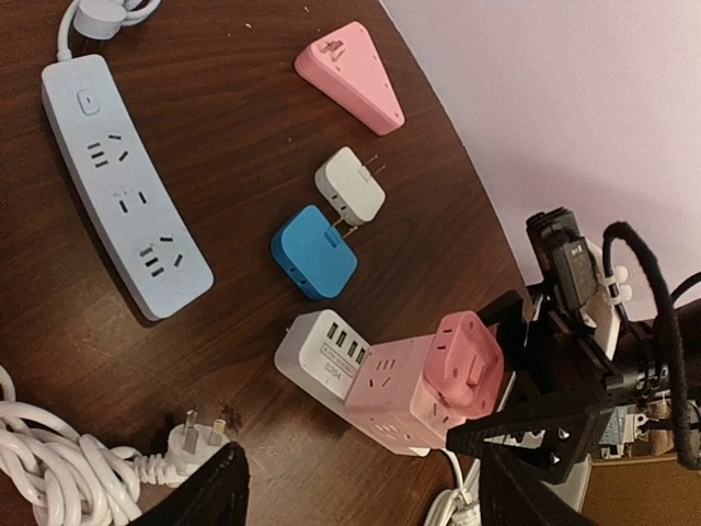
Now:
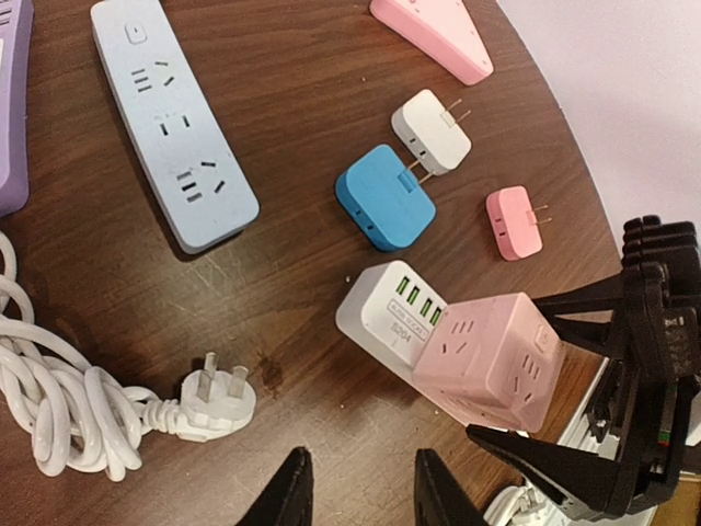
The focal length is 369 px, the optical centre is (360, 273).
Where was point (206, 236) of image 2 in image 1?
[170, 306]
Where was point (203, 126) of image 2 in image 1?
[158, 202]
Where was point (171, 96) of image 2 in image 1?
[127, 172]
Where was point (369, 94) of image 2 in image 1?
[295, 154]
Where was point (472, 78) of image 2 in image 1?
[385, 129]
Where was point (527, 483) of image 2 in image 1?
[459, 485]
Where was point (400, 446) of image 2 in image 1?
[346, 467]
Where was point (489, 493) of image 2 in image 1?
[427, 498]
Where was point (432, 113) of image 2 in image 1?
[350, 170]
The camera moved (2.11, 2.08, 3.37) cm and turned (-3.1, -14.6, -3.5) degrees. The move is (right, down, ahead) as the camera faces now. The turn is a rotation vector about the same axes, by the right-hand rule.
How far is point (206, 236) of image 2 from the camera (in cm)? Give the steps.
Match in image 1: (170, 306)
Lens distortion: too large to triangulate
Depth by eye ~ 16.7 cm
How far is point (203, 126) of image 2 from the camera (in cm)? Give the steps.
Match in image 1: (158, 202)
Lens distortion: too large to triangulate
Depth by eye ~ 17.2 cm
